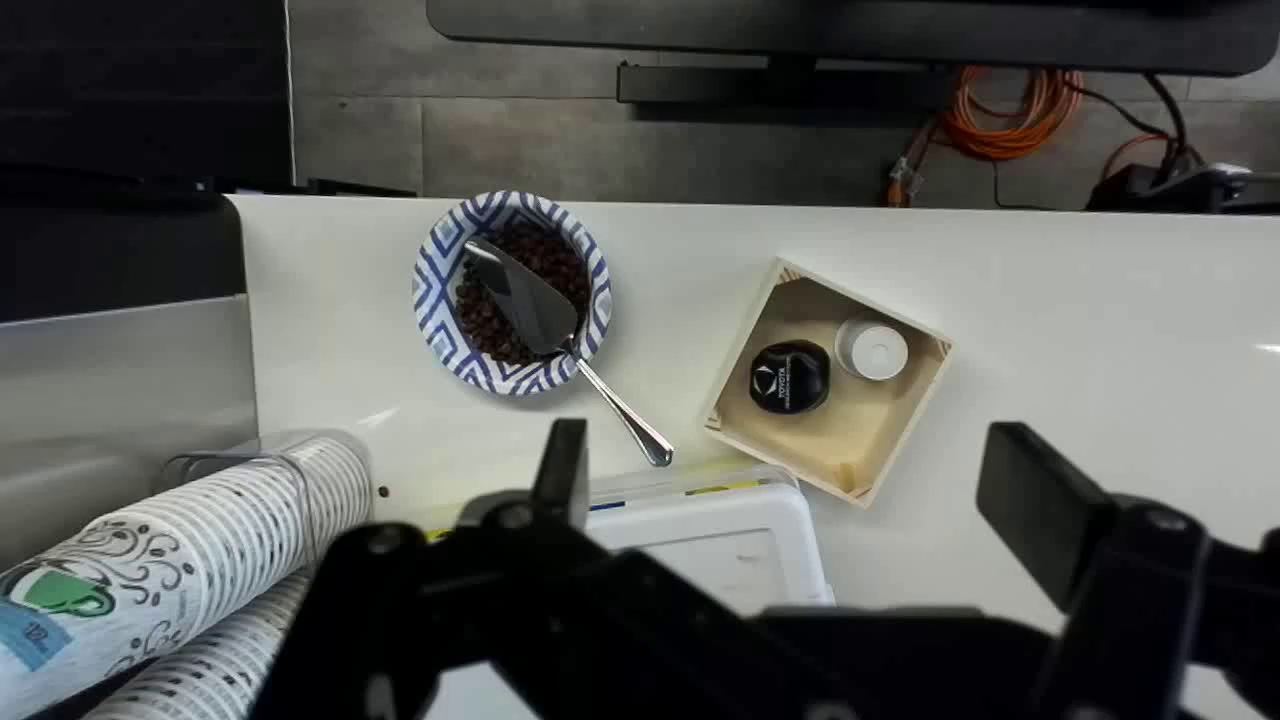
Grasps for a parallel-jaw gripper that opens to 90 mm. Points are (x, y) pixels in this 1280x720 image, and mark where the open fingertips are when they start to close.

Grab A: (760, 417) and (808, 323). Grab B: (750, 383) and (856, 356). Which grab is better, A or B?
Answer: A

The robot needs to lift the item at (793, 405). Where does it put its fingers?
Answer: [[770, 417], [804, 326]]

